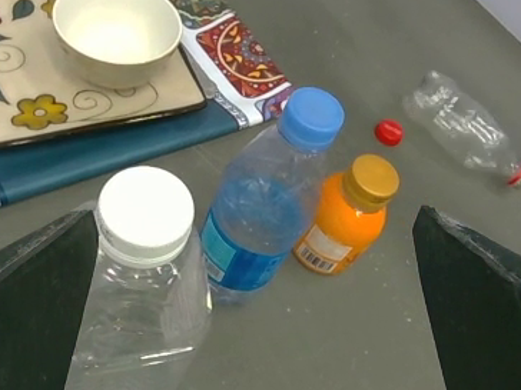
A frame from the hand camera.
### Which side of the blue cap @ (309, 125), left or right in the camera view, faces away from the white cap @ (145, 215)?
Right

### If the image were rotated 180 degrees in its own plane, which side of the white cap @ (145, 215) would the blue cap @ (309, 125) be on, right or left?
Left

